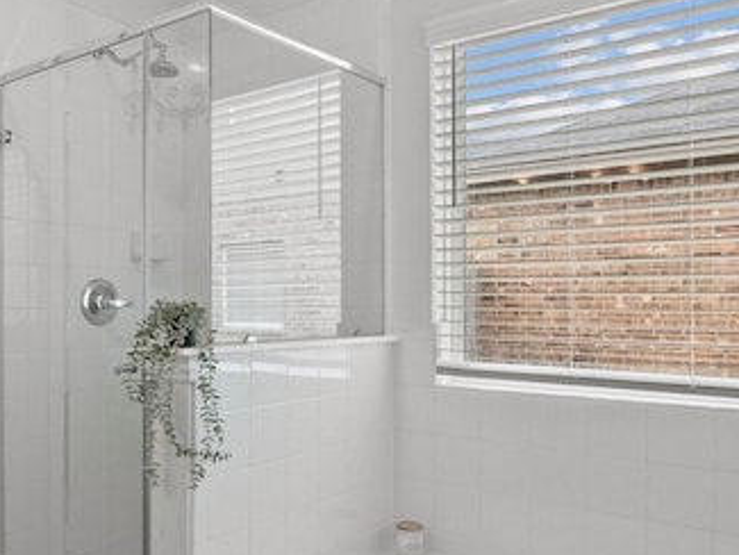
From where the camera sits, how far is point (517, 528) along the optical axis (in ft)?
7.76

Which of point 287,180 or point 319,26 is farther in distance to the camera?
point 319,26

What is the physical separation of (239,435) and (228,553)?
29 cm

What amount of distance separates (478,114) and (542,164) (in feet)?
0.87

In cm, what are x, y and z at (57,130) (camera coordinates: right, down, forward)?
(-93, -44, 222)

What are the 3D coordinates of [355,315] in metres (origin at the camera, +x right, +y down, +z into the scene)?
(-0.05, 0.12, 2.47)

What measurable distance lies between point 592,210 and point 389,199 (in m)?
0.63

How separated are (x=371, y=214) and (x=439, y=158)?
28 centimetres

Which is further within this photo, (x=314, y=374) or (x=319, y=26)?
(x=319, y=26)

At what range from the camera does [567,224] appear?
7.91 ft

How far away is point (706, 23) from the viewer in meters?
2.22

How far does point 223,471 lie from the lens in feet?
6.13

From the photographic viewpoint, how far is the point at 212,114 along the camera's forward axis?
6.52ft

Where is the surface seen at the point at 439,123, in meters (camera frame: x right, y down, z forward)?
(0.21, -0.49, 2.59)

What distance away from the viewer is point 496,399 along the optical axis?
2421 mm

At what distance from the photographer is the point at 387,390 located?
8.40ft

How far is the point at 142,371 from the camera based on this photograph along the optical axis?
6.27ft

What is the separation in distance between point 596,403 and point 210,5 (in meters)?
1.49

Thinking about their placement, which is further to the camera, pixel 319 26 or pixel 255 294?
pixel 319 26

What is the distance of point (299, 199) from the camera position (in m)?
2.31

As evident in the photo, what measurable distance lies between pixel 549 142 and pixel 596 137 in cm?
13
